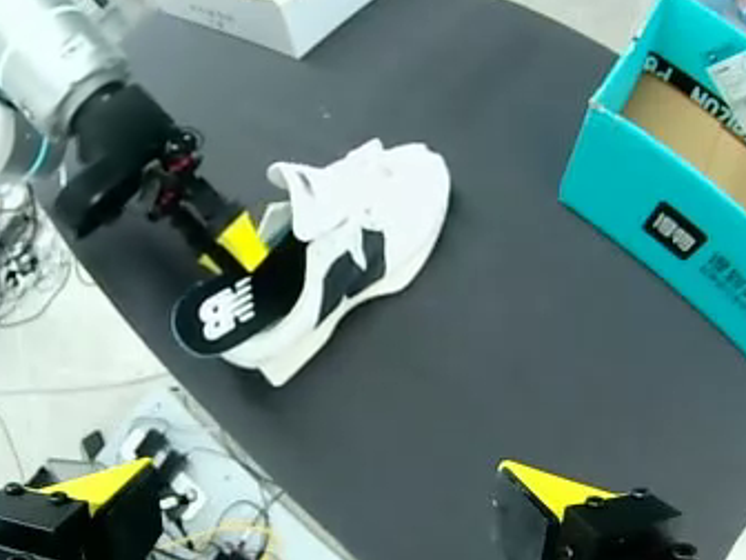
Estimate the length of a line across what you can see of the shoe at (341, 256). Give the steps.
Actual size ≈ 20.3 cm
Edge pixels: (317, 352), (370, 143)
Apparent size = √((370 − 317)² + (352 − 143)²) = 216 px
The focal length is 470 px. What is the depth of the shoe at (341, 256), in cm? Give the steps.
Distance from the camera = focal length × actual size ÷ apparent size = 470 × 20.3 ÷ 216 = 44.2 cm
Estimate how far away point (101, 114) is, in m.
0.31
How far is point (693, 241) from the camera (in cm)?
33.1
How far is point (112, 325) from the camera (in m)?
1.44
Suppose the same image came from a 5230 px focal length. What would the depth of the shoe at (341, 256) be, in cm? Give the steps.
Distance from the camera = focal length × actual size ÷ apparent size = 5230 × 20.3 ÷ 216 = 491.5 cm
